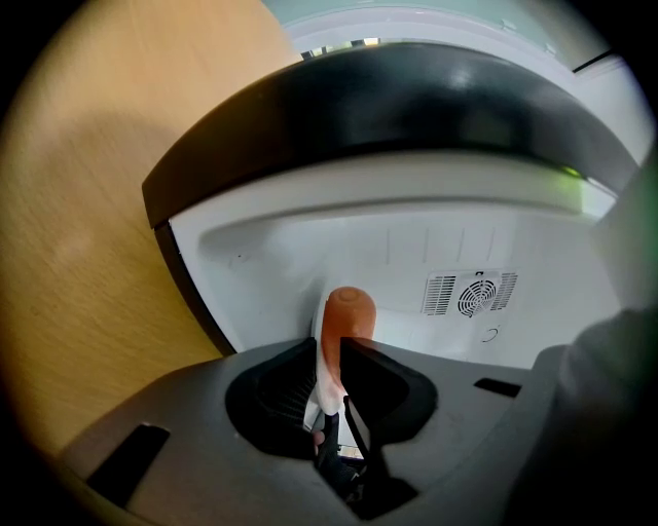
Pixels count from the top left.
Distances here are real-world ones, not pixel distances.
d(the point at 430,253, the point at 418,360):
7.7 in.
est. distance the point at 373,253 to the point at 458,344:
12.0 in.
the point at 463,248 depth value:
7.8 in.
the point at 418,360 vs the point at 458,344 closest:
The point at 418,360.
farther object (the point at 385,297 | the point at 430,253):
The point at 385,297.
